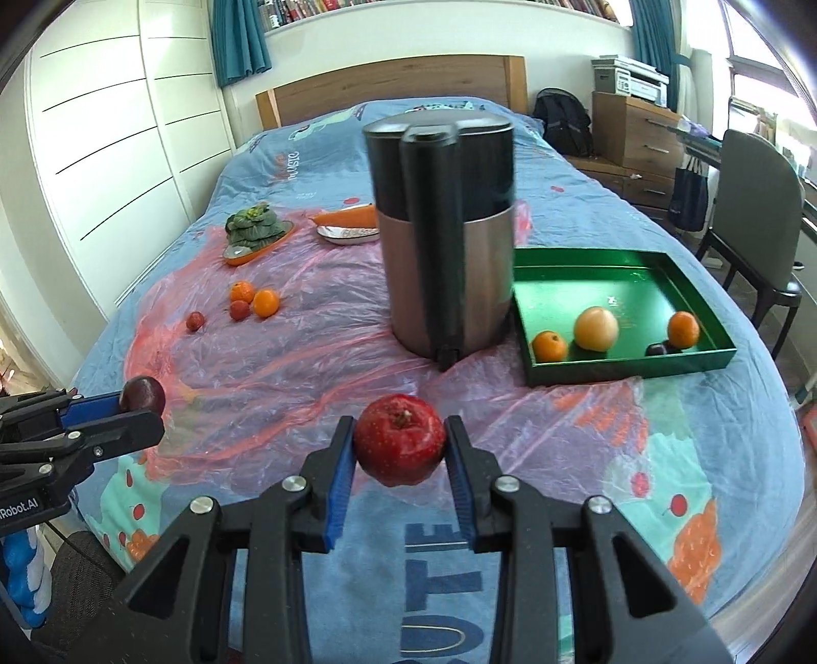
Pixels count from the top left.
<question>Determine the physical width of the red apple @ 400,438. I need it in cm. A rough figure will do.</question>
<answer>3 centimetres, roughly.</answer>
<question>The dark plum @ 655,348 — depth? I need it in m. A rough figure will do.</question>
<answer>The camera is 0.26 metres from the dark plum @ 655,348.</answer>
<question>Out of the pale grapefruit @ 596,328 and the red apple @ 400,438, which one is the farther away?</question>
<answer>The pale grapefruit, it's more distant.</answer>
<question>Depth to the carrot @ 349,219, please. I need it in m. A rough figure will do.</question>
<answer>Around 0.56 metres.</answer>
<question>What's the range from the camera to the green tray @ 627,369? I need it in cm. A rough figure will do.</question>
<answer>That's 25 centimetres.</answer>
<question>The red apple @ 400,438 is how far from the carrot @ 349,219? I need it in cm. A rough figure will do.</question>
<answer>Estimated: 54 centimetres.</answer>
